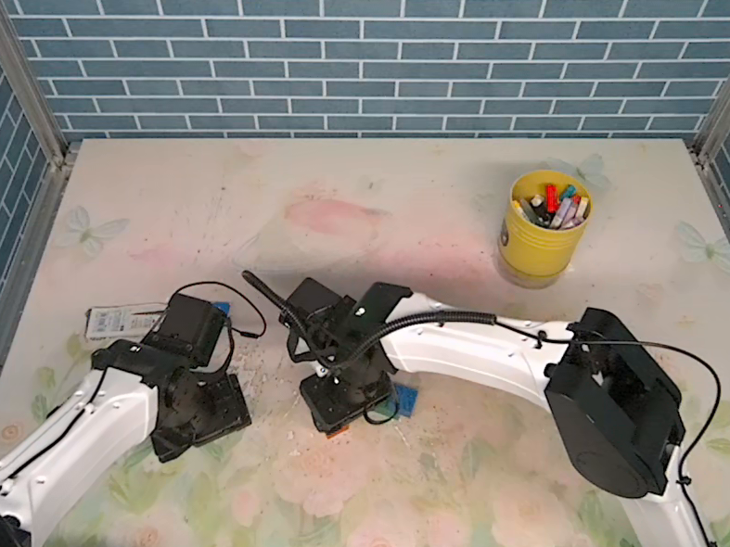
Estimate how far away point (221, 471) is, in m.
0.87
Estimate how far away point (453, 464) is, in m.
0.88
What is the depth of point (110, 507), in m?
0.84
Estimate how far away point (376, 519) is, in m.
0.83
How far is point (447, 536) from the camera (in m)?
0.82
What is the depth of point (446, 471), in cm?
87.0
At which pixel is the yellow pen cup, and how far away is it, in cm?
(547, 212), 100.0 cm
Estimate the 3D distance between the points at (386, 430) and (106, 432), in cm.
45.1
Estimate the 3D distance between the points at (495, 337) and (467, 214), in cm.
56.7
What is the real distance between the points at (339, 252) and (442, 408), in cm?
29.4
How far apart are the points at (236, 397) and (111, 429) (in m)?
0.25
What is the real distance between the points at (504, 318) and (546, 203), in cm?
42.9
